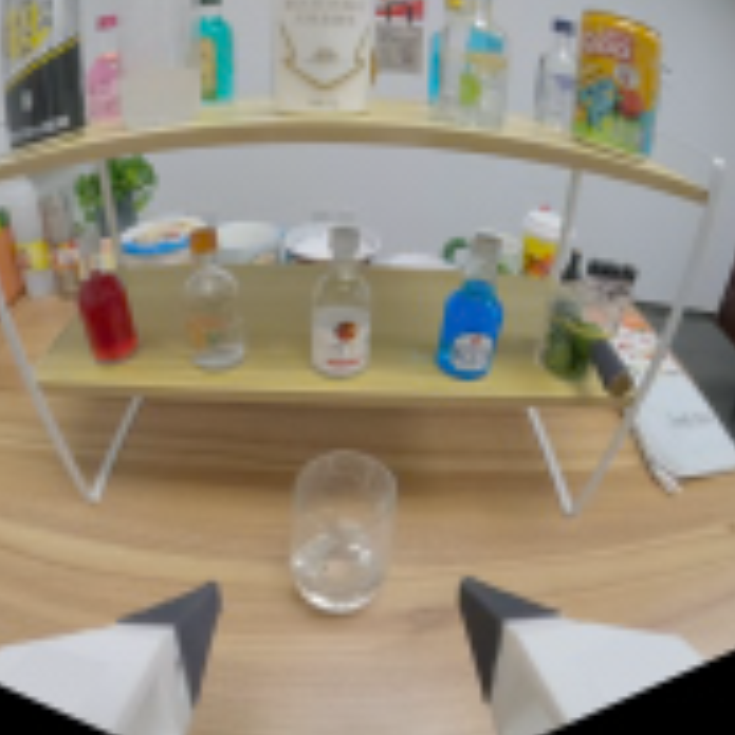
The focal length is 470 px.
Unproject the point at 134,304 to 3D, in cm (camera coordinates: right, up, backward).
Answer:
(-21.2, 5.9, -38.4)

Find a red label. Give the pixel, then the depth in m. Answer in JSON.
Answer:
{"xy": [341, 319], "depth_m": 0.285}

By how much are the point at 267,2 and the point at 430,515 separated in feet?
6.542

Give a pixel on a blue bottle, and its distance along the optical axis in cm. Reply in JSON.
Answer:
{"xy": [473, 325], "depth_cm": 29.5}

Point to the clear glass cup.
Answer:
(341, 531)

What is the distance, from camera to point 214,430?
0.482 m

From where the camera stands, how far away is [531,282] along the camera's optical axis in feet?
1.517

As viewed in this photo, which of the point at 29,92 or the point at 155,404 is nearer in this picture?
the point at 29,92

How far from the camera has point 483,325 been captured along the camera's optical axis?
0.295 m

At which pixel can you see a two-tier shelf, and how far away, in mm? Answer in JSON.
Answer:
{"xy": [372, 134], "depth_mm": 204}

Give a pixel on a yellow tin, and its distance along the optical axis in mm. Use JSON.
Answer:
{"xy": [616, 81], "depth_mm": 196}

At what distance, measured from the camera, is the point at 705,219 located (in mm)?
224

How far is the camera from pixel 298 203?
202.5 cm

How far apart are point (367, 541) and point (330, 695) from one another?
5.50 inches

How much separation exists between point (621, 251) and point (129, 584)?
2.590 meters

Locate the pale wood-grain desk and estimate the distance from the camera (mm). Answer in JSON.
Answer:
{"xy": [29, 541], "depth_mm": 332}

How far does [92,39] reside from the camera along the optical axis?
122.3cm

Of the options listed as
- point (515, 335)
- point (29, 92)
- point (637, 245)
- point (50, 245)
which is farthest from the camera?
point (637, 245)

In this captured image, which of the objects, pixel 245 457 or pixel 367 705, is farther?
pixel 245 457

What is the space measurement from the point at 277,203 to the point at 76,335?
72.49 inches

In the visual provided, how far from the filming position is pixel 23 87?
170mm

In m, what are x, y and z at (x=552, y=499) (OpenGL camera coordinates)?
(0.191, -0.134, -0.434)

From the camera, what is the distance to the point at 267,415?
50.6 centimetres
